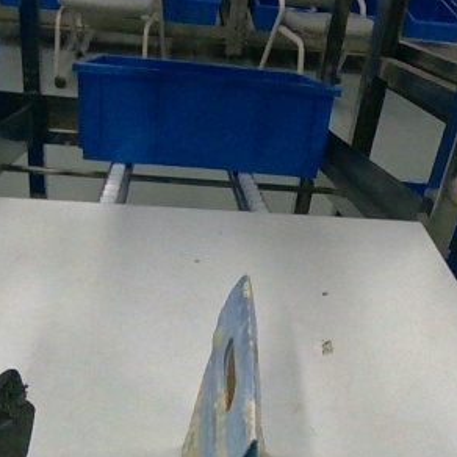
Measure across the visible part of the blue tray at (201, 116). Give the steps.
Real size ~ 43.7 cm
Edge pixels: (80, 105), (327, 128)
Apparent size = sqrt((327 - 80)**2 + (128 - 105)**2) = 248 px
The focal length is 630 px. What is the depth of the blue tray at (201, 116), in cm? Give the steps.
Depth = focal length * real size / apparent size = 630 * 43.7 / 248 = 111.0 cm
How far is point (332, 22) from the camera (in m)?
1.299
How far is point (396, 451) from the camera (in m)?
0.462
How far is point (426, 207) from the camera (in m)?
0.776
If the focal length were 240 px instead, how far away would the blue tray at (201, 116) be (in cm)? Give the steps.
Depth = focal length * real size / apparent size = 240 * 43.7 / 248 = 42.3 cm
